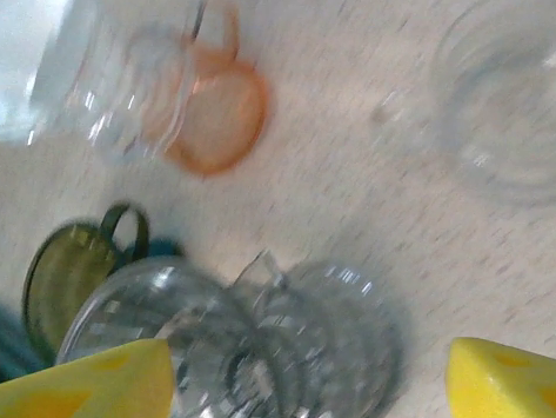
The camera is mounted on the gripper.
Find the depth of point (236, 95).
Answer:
38.6 centimeters.
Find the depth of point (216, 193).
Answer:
38.2 centimeters.
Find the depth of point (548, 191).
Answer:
26.1 centimeters.
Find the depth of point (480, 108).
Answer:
28.8 centimeters.
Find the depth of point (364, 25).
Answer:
33.9 centimeters.
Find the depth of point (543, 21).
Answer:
27.6 centimeters.
